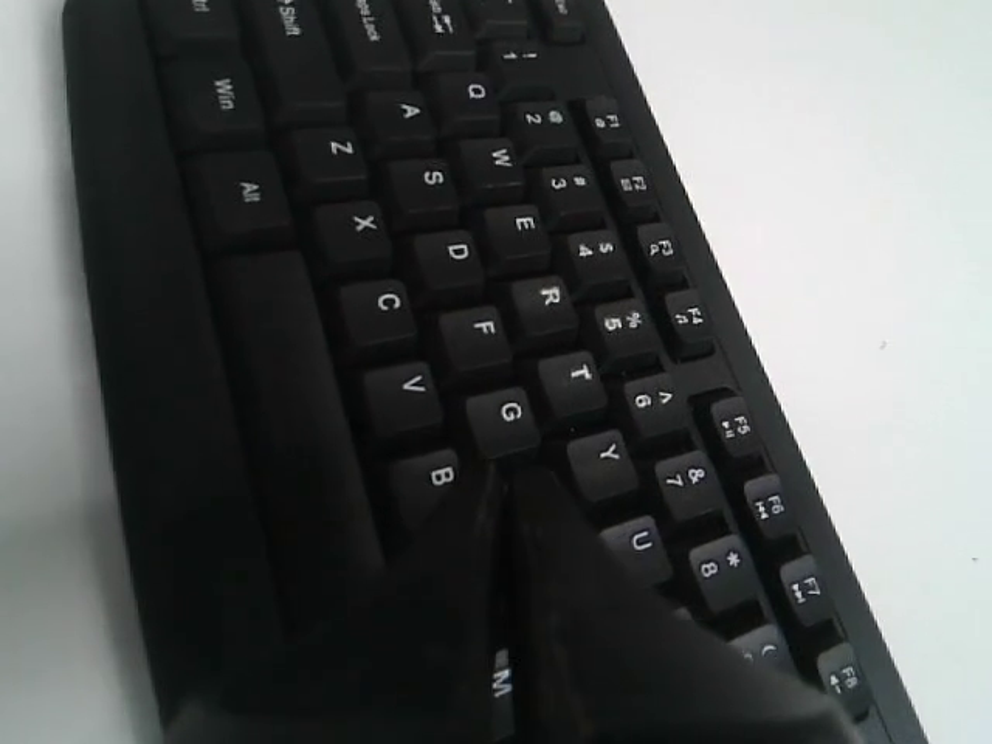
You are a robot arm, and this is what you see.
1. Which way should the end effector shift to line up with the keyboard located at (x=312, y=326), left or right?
left
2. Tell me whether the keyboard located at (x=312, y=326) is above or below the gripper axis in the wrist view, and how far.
2.4 cm up
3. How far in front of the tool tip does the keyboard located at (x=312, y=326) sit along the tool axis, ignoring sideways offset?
4.2 cm
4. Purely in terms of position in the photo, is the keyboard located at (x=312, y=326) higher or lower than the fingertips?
higher
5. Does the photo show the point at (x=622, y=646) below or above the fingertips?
below
